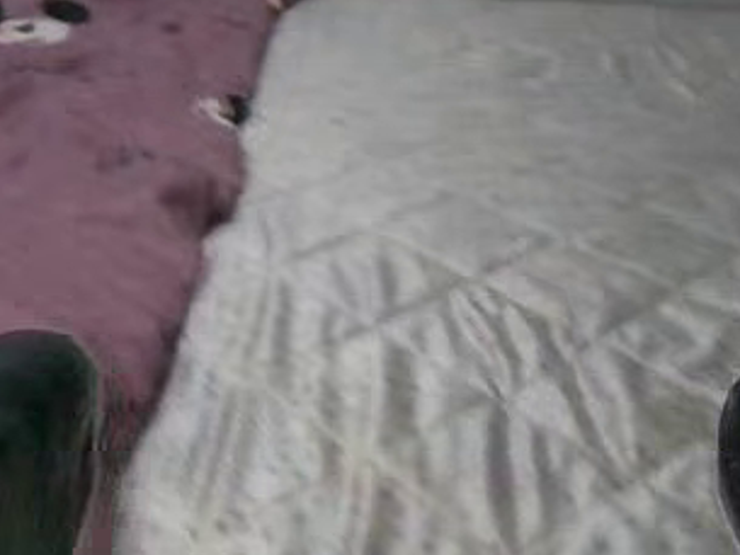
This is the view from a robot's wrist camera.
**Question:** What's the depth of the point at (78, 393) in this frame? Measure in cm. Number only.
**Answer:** 9.2

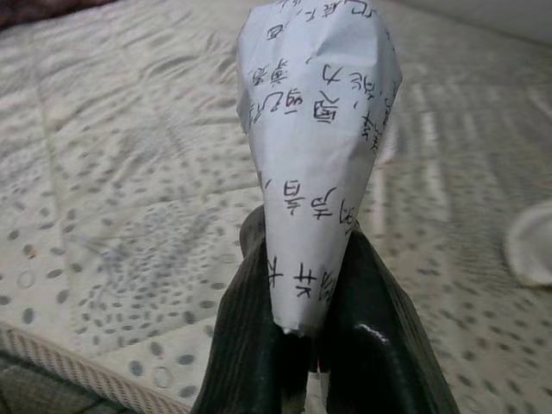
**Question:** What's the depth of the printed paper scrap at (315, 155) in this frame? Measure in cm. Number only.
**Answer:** 5.9

